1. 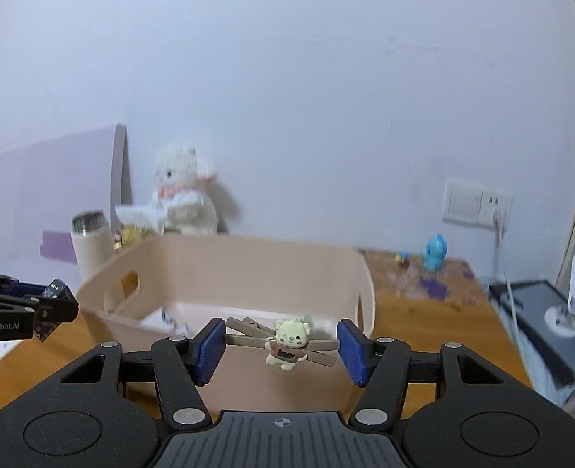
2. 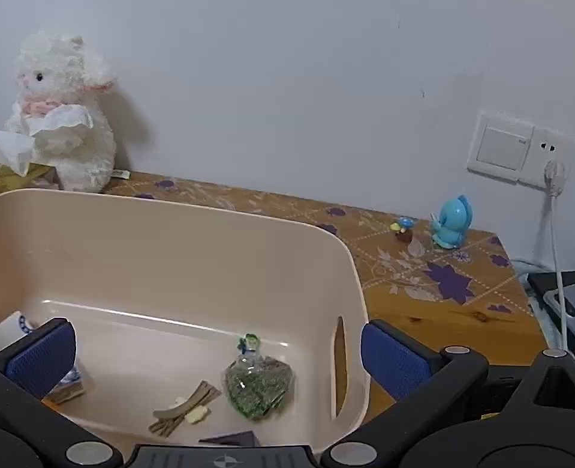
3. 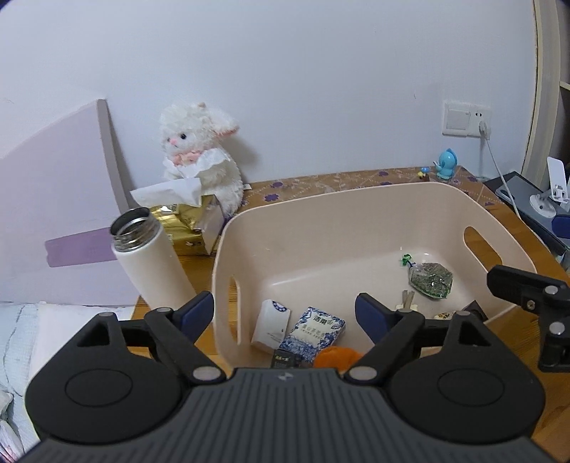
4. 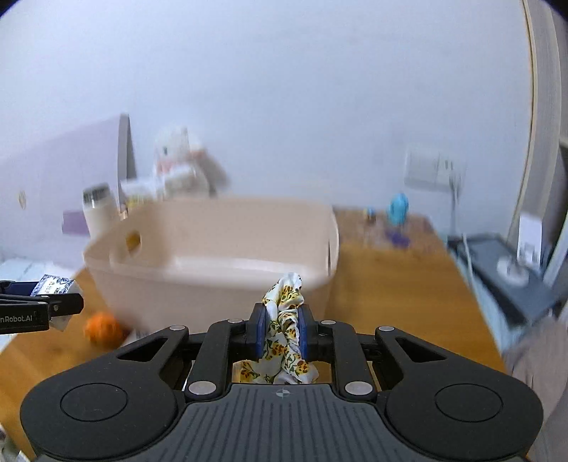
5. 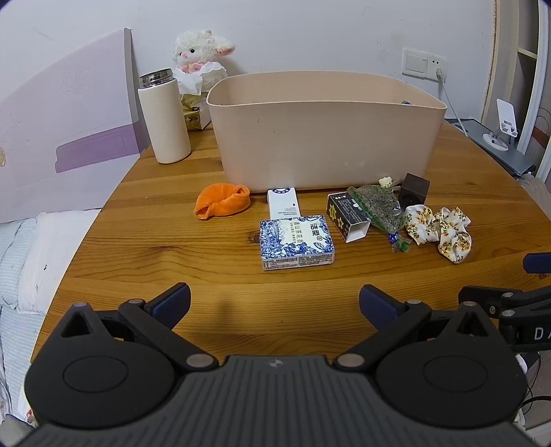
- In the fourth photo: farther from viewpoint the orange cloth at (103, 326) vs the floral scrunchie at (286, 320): the orange cloth
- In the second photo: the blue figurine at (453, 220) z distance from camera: 22 inches
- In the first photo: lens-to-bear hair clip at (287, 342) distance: 5 inches
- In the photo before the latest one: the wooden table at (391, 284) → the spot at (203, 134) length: 23 inches
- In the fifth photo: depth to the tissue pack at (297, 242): 9 inches
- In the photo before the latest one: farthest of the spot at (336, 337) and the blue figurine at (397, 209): the blue figurine at (397, 209)
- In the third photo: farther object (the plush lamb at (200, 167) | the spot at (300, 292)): the plush lamb at (200, 167)
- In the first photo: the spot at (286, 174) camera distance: 27 inches
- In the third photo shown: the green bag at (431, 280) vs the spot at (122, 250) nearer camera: the spot at (122, 250)
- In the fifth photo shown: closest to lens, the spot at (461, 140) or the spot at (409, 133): the spot at (409, 133)
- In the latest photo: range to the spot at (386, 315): 4 inches
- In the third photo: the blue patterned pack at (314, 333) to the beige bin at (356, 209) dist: 6 inches
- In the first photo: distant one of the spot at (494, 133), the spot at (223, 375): the spot at (494, 133)
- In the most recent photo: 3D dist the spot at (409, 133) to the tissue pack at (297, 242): 7 inches
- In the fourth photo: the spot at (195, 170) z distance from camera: 24 inches
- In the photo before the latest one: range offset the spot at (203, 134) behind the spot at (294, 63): 5 inches
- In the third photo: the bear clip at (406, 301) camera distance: 12 inches
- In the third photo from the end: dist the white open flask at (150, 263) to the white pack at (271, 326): 6 inches
